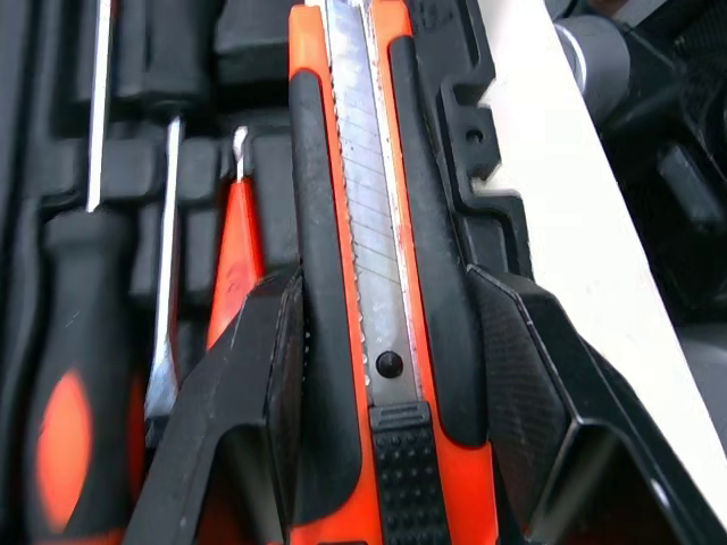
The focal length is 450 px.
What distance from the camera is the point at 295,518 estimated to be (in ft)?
0.25

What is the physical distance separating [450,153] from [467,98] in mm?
21

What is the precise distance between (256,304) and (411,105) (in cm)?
6.2

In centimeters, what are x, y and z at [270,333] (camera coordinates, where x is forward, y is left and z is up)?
(6.9, 1.4, -0.9)

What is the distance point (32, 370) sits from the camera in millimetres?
97

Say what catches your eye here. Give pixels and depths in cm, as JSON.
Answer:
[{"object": "orange tester screwdriver", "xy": [236, 262], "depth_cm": 11.5}]

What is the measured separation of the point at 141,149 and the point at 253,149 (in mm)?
31

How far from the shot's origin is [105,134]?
0.414 ft

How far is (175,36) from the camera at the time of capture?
130 mm

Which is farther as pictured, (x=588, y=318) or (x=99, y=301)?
(x=588, y=318)

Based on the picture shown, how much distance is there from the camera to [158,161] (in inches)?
4.79

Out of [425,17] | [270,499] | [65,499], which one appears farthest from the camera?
[425,17]

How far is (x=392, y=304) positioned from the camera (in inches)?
3.60

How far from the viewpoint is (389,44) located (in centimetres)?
11.2

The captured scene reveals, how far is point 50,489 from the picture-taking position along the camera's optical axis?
8.4 cm

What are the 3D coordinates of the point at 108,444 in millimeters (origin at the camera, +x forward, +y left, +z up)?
(90, 52, -35)

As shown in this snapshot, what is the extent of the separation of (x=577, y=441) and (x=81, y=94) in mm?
153

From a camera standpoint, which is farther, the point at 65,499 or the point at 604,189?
the point at 604,189
